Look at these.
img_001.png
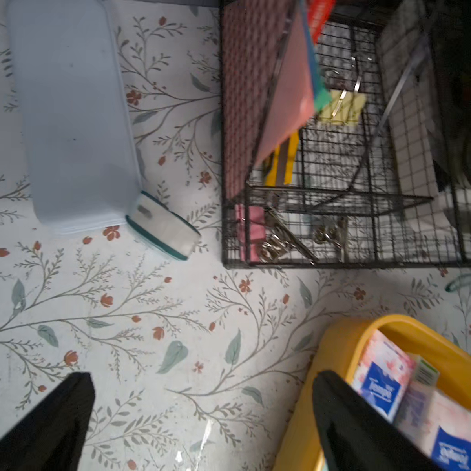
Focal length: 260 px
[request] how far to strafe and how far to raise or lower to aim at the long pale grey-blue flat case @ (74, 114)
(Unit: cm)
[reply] 10.7 to the left; 7.2 up
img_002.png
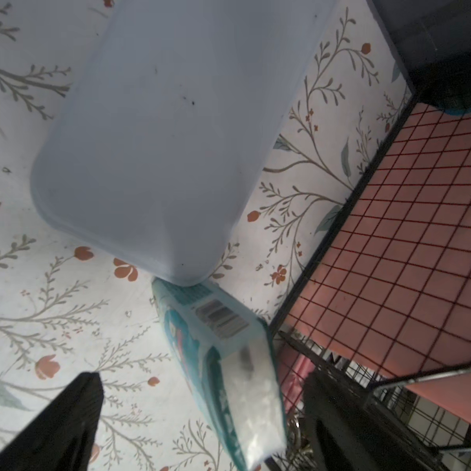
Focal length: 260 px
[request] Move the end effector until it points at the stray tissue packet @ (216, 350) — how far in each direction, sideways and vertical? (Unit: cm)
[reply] 0.6 to the right; 1.8 up
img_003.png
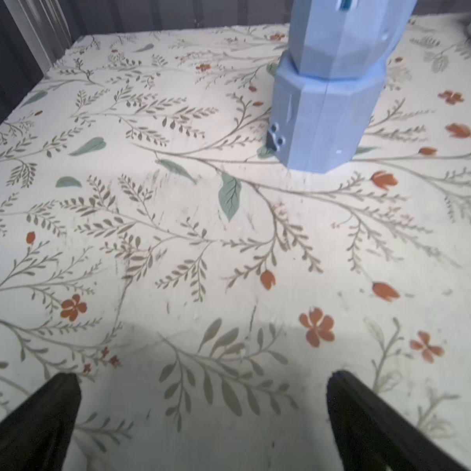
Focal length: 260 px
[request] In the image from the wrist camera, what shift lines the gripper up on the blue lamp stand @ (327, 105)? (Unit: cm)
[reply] 7.1 to the right; 8.2 up
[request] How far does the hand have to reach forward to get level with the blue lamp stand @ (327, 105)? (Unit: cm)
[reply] 9.6
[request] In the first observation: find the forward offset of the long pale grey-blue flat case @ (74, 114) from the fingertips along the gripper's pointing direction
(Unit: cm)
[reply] 18.7
